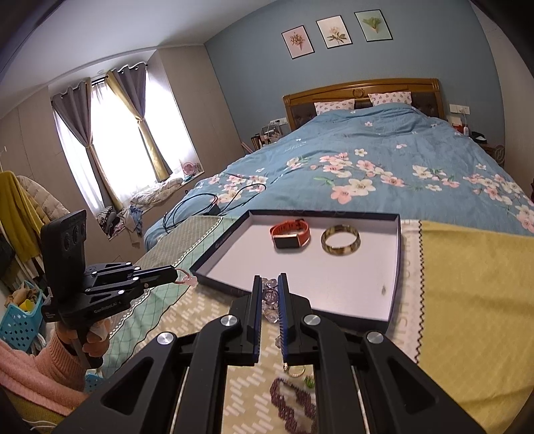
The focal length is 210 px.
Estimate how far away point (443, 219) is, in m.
0.353
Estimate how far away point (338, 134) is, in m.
1.127
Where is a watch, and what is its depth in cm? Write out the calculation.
Position in the image: (284, 240)
Opposite edges: (271, 237), (309, 232)
Apparent size = sqrt((309 - 271)^2 + (237 - 232)^2) = 38 px
True size ≈ 6.3 cm
Depth = focal length * true size / apparent size = 210 * 6.3 / 38 = 34.8 cm
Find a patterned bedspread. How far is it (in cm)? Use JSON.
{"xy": [388, 157], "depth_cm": 75.7}
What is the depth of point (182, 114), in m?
2.089
